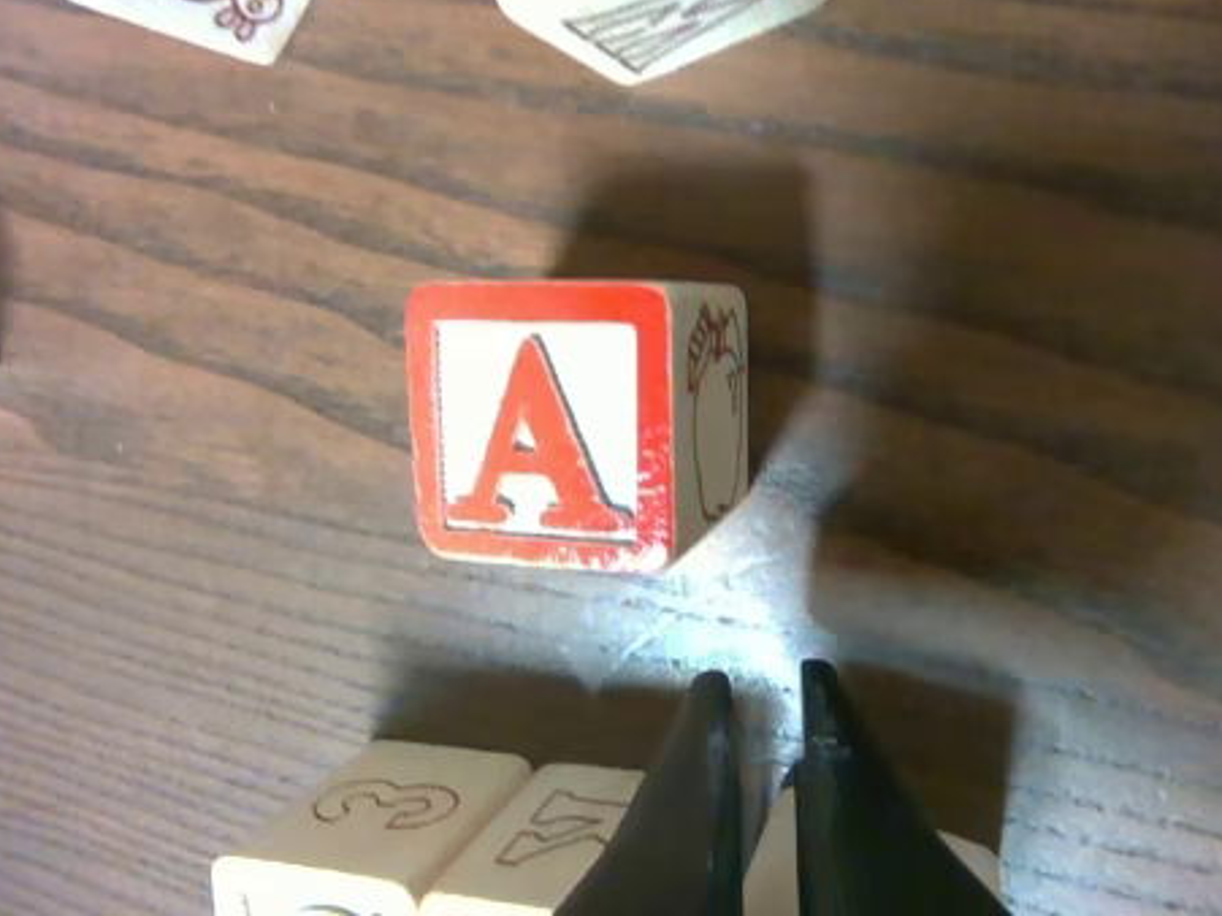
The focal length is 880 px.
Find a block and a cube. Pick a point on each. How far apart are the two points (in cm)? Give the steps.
Block: at (578, 378), depth ~ 8.8 cm
Cube: at (646, 4), depth ~ 8.9 cm
Gap across the image ~ 3.9 cm
Depth gap = 8.9 - 8.8 = 0.1 cm
Distance = sqrt(gap across the image**2 + depth gap**2) = sqrt(3.9**2 + 0.1**2) = 3.9 cm
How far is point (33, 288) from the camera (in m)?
0.14
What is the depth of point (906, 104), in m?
0.10
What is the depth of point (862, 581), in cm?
11.4
